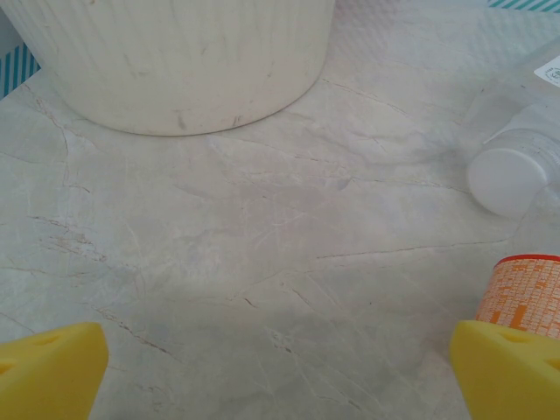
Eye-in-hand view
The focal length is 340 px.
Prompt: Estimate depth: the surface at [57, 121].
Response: 23.6 cm

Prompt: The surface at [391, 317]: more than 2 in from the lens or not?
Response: yes

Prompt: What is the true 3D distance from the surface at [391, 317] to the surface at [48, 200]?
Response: 19.2 cm

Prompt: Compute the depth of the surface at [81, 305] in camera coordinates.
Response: 15.5 cm

